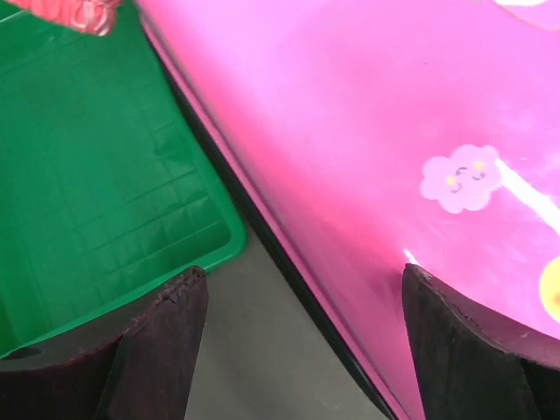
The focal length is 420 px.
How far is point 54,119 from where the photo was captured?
43.6 cm

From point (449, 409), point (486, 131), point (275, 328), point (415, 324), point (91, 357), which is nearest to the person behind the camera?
point (91, 357)

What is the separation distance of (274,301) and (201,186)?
5.08 inches

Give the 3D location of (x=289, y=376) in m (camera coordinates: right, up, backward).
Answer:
(0.008, -0.144, -0.357)

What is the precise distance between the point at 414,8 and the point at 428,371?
0.141 m

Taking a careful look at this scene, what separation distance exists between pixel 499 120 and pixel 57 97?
0.430 m

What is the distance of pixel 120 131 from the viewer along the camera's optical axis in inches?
16.78

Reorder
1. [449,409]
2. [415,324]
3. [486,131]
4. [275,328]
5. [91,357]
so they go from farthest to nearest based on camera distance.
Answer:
[275,328] > [486,131] > [415,324] > [449,409] > [91,357]

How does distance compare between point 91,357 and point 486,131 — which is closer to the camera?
point 91,357

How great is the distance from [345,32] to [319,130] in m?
0.043

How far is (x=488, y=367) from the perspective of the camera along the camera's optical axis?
0.250 feet

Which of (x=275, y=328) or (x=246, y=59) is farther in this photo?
(x=275, y=328)

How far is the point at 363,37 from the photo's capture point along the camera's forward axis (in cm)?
17.1

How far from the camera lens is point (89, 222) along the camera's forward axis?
0.407m

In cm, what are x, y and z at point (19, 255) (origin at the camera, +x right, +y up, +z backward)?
(-24.6, -4.3, -40.5)

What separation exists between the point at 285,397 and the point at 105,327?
0.970 ft

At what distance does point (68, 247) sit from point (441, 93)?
0.365 m

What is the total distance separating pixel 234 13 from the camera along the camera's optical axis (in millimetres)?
184

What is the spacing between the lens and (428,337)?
0.114 m

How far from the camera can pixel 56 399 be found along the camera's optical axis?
6.2 centimetres

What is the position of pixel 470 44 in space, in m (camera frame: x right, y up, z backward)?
(0.076, 0.066, -0.165)

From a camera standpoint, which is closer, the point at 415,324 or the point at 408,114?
the point at 415,324

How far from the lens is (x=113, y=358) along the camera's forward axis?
8.0 centimetres
